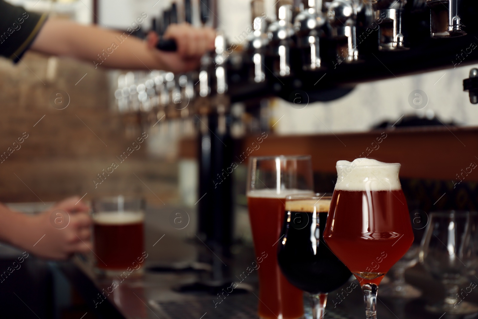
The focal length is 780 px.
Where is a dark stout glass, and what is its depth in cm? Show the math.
Pixel: (309, 248)
Edge pixels: (296, 197), (320, 292)
Size in the image = √((320 − 296)² + (292 − 197)²) = 98 px
Actual size ≈ 11.7 cm
Depth = focal length × actual size / size in the image = 780 × 11.7 / 98 = 93.1 cm
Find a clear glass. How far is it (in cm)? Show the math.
Pixel: (118, 234)
Edge pixels: (117, 196), (120, 272)
Size in the image = √((120 − 117)² + (272 − 196)²) = 76 px
Actual size ≈ 12.6 cm
Depth = focal length × actual size / size in the image = 780 × 12.6 / 76 = 129.3 cm
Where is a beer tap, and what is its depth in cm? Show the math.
Pixel: (282, 40)
Edge pixels: (280, 75), (283, 4)
Size in the image = √((283 − 280)² + (75 − 4)²) = 71 px
Actual size ≈ 10.3 cm
Depth = focal length × actual size / size in the image = 780 × 10.3 / 71 = 113.2 cm
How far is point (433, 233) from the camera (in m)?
1.05
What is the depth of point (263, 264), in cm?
103.4
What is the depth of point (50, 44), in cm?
166.5
